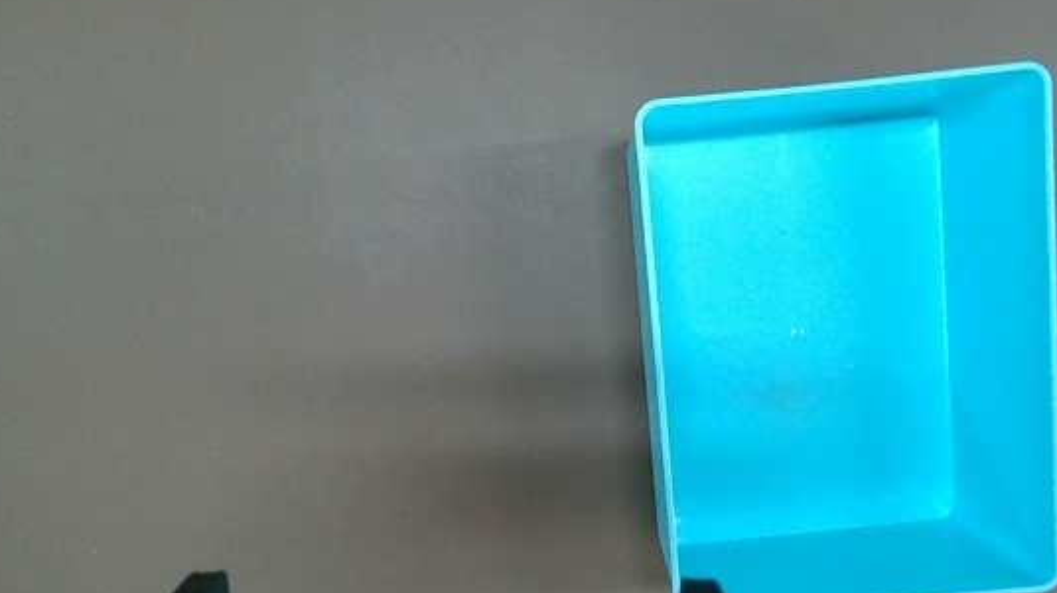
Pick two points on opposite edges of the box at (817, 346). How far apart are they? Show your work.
True size ~ 24.5 cm
Edge pixels: (646, 360), (1055, 327)
Size in the image = sqrt((1055 - 646)**2 + (360 - 327)**2) = 410 px
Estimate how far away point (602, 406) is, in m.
0.556
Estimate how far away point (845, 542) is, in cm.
54.3
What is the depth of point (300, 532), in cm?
56.6
